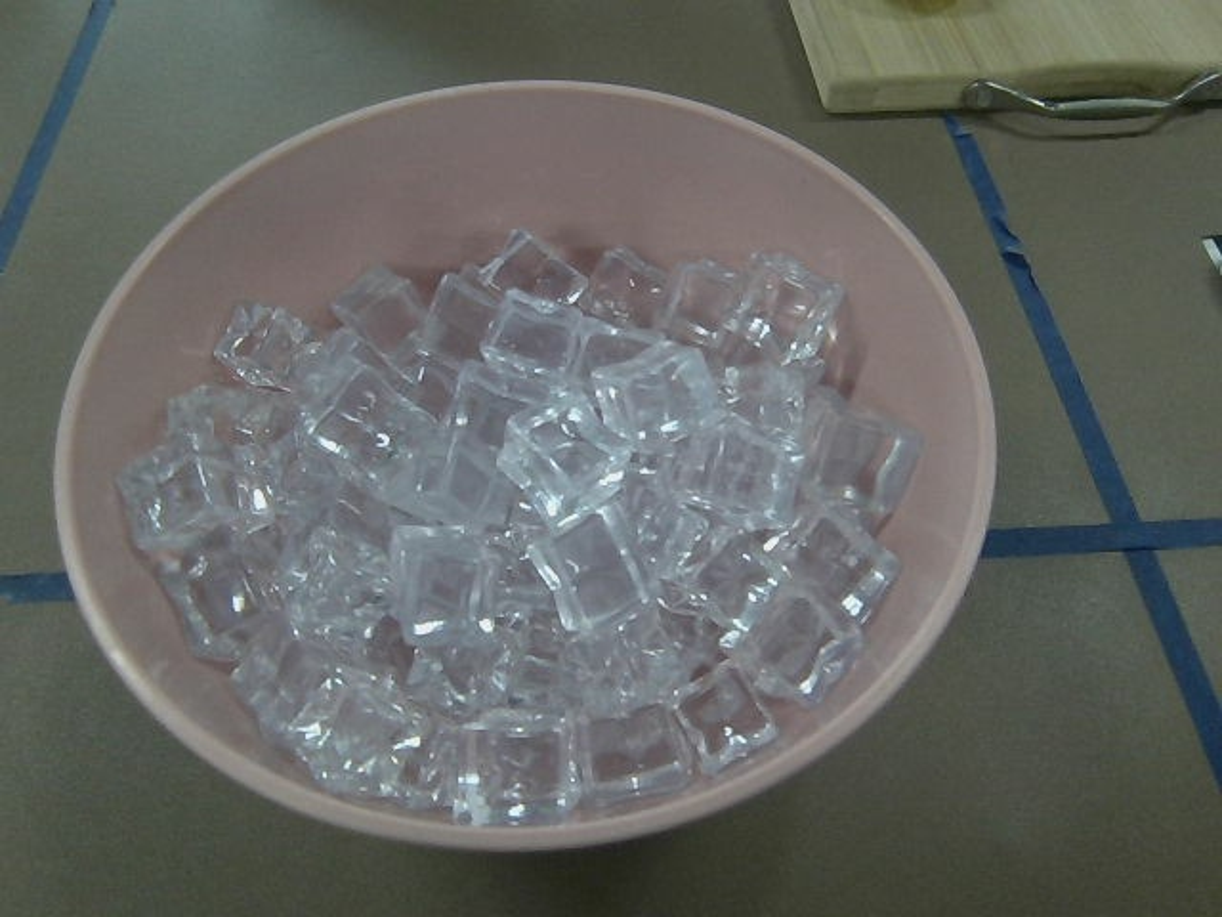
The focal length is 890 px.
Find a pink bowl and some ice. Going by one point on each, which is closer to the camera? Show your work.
Pink bowl: pixel (413, 182), depth ~ 26.0 cm
Ice: pixel (655, 396), depth ~ 22.6 cm
Comparison: 22.6 < 26.0
Closer to the camera: ice
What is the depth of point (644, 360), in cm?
23.0
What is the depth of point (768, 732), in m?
0.195
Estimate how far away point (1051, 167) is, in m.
0.384
